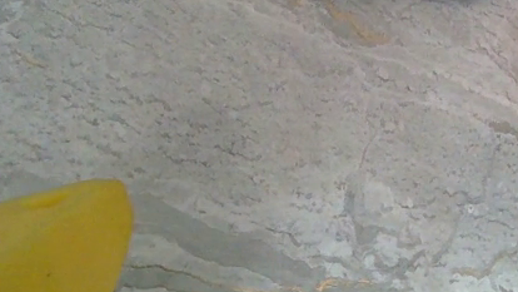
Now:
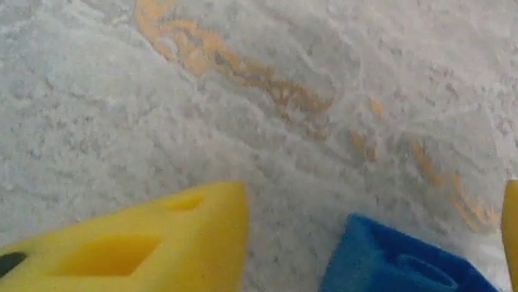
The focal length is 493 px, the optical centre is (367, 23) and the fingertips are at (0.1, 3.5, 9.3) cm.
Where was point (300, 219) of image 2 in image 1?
[259, 39]
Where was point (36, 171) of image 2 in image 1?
[99, 13]
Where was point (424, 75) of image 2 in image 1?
out of view
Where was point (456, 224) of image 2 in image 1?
[352, 42]
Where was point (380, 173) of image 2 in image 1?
[305, 12]
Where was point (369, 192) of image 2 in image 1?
[299, 23]
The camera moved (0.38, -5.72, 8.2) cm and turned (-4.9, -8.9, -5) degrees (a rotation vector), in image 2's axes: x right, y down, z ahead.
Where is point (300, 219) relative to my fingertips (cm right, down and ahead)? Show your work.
Match in image 1: (259, 39)
Lens distortion: small
Corrected for the turn = (259, 39) rotated by (4.9, 8.9, 5) degrees = (338, -9)
Shift in y = -9 − 219 = -228 px
Pixels from centre = -9 − 23 = -32 px
Depth = (focal length × move down − pixels from centre × move ahead) ÷ shift = (493 × (-5.72) − (-32) × 8.2) ÷ (-228) = (-2819.96 − (-262.4)) ÷ (-228) = -2557.56 ÷ (-228) = 11.2 cm
Right of the camera = (x − centre x) × depth ÷ focal length = (300 − 367) × 11.2 ÷ 493 = -1.5 cm
Down from the camera = (y − centre y) × depth ÷ focal length = (219 − 23) × 11.2 ÷ 493 = 4.5 cm
From the fingertips = (right, down, depth) − fingertips = (-1.5, 4.5, 11.2) − (0.1, 3.5, 9.3) = (-1.6, 1.0, 1.9) cm
Would the fingertips close on that exact spot? maybe
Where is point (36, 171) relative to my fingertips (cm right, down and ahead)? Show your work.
Match in image 1: (99, 13)
Lens distortion: small
Corrected for the turn = (99, 13) rotated by (4.9, 8.9, 5) degrees = (193, -46)
Shift in y = -46 − 171 = -217 px
Pixels from centre = -46 − 23 = -69 px
Depth = (focal length × move down − pixels from centre × move ahead) ÷ shift = (493 × (-5.72) − (-69) × 8.2) ÷ (-217) = (-2819.96 − (-565.8)) ÷ (-217) = -2254.16 ÷ (-217) = 10.4 cm
Right of the camera = (x − centre x) × depth ÷ focal length = (36 − 367) × 10.4 ÷ 493 = -7.0 cm
Down from the camera = (y − centre y) × depth ÷ focal length = (171 − 23) × 10.4 ÷ 493 = 3.1 cm
From the fingertips = (right, down, depth) − fingertips = (-7.0, 3.1, 10.4) − (0.1, 3.5, 9.3) = (-7.1, -0.4, 1.1) cm
Would the fingertips close on that exact spot? no
